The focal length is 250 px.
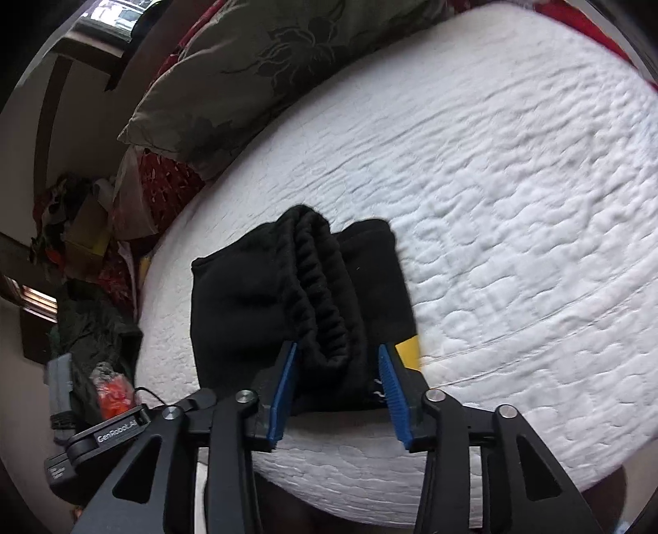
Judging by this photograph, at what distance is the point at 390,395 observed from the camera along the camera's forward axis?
0.092 metres

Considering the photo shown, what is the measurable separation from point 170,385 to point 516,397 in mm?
433

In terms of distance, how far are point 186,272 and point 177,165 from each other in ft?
1.167

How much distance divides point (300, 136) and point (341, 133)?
77 mm

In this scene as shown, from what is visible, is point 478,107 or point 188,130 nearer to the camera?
point 478,107

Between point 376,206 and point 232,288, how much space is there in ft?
0.398

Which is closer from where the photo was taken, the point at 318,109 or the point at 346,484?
the point at 346,484

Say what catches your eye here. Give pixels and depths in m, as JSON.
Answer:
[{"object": "pants", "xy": [255, 312], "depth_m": 0.156}, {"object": "grey-green floral pillow", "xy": [263, 70], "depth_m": 0.295}, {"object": "yellow tag", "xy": [407, 351], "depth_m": 0.138}]

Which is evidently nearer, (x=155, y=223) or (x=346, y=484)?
(x=346, y=484)

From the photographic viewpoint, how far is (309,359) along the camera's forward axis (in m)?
0.130

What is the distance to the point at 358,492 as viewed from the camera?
138mm

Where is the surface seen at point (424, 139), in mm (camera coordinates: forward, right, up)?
(173, 74, 116)

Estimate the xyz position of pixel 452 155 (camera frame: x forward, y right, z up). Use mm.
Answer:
(155, 87, 92)

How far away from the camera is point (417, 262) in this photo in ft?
0.508

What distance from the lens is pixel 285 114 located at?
13.93 inches

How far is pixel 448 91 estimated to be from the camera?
0.169m

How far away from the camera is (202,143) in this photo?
1.324ft

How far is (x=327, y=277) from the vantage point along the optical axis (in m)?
0.149
